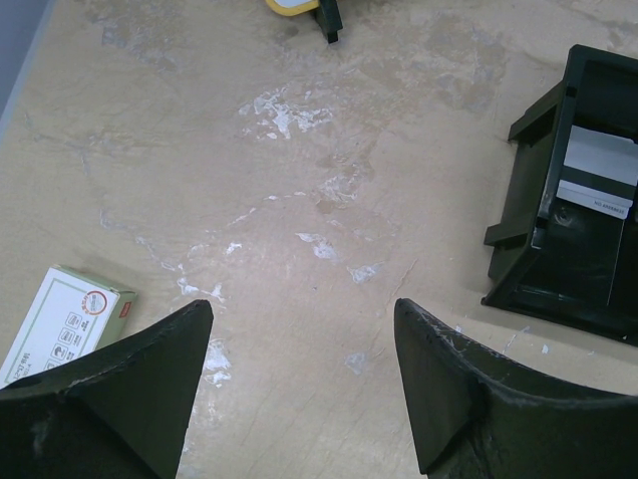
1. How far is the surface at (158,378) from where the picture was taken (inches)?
4 in
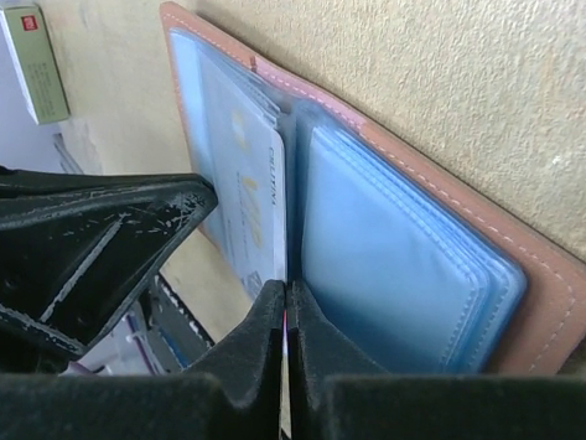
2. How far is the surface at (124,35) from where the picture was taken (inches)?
10 in
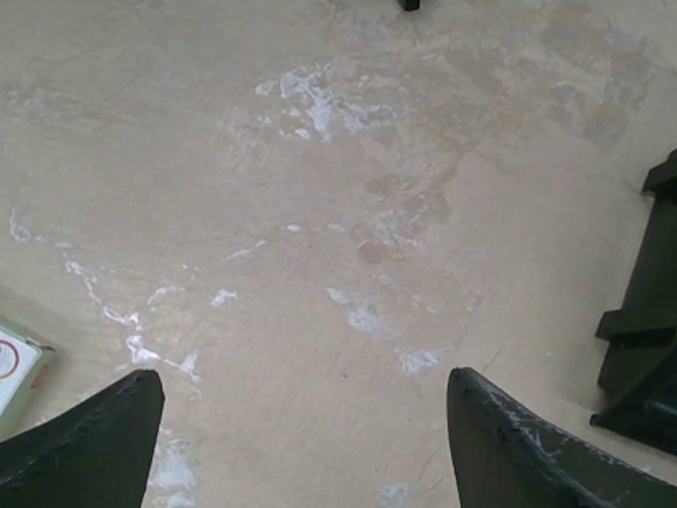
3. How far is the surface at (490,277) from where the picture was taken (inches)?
14 in
